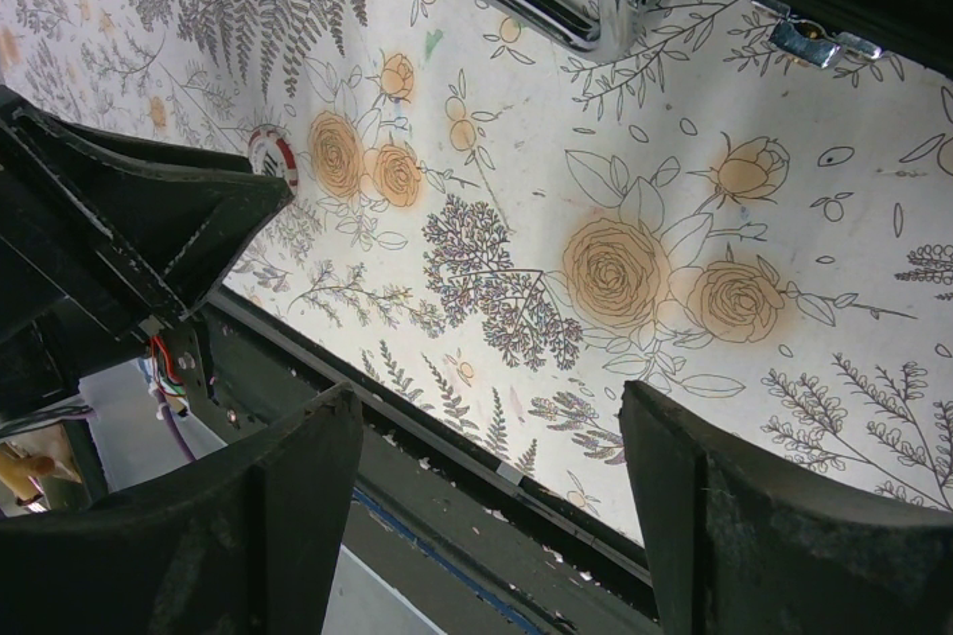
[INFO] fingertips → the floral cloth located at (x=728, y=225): 0.086 meters
